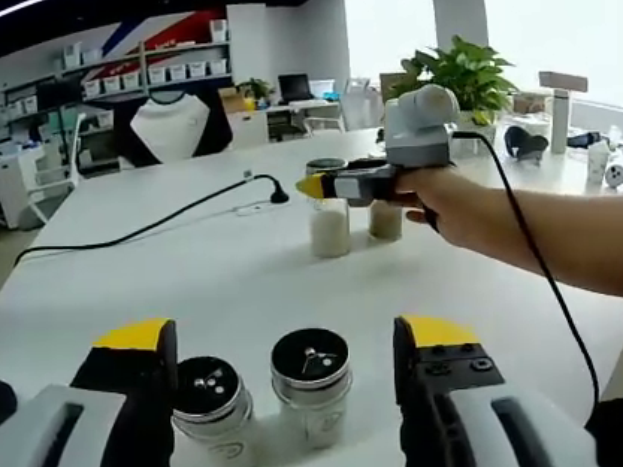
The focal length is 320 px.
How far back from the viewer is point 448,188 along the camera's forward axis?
0.255 m

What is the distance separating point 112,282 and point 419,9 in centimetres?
347.2

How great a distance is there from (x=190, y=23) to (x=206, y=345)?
546.1 cm

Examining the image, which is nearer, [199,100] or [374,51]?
[199,100]

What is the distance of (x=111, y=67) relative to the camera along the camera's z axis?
12.231 ft

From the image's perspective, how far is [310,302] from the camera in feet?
1.116

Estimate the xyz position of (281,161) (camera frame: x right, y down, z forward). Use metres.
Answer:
(-0.088, -0.211, 0.907)

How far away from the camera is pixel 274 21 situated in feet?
14.657

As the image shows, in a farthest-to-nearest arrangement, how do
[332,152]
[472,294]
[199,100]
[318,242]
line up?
[199,100] > [332,152] > [318,242] > [472,294]

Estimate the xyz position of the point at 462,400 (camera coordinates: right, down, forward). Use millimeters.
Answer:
(38, 44, 65)

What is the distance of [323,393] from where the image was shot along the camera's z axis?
0.151 m

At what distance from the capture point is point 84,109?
373.2cm

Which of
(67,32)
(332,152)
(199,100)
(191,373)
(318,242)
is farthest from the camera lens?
(67,32)

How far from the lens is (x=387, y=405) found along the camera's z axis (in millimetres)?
216

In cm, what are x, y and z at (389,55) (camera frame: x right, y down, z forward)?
(95.8, -204.3, 318.7)

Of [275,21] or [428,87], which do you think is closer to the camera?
[428,87]

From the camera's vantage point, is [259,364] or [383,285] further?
[383,285]

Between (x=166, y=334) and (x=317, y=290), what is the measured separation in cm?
26.4

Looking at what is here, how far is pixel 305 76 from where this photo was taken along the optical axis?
3199 millimetres

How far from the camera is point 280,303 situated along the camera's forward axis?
1.116 feet

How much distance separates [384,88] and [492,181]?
660 mm

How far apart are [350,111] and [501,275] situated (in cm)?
160.9

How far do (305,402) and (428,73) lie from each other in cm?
106.6
